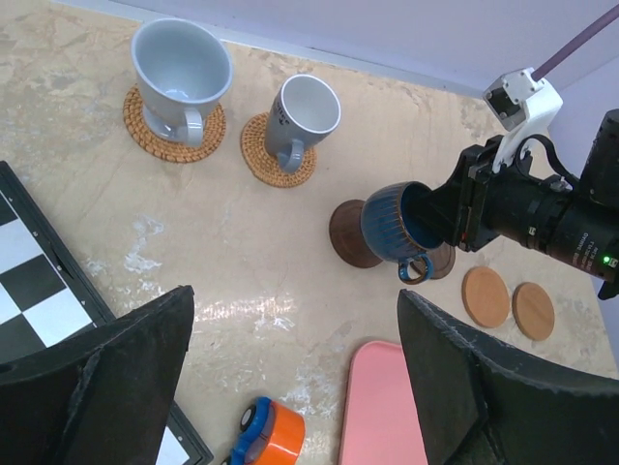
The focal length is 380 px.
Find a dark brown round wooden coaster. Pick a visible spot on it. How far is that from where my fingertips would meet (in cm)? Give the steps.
Where the fingertips would meet: pixel (294, 298), depth: about 14.8 cm
Dark brown round wooden coaster: pixel (349, 244), depth: about 46.3 cm
Forward = object depth - fingertip depth = 46.3 - 14.8 = 31.5 cm
Right of the fingertips: about 5.0 cm
Down from the fingertips: about -1.3 cm
Distance = sqrt(forward^2 + right^2 + down^2) = sqrt(31.5^2 + 5.0^2 + (-1.3)^2) = 31.9 cm
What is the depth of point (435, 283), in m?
0.523
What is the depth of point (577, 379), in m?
0.066
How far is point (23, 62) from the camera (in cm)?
36.7
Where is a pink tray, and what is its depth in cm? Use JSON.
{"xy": [381, 433], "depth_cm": 42.7}
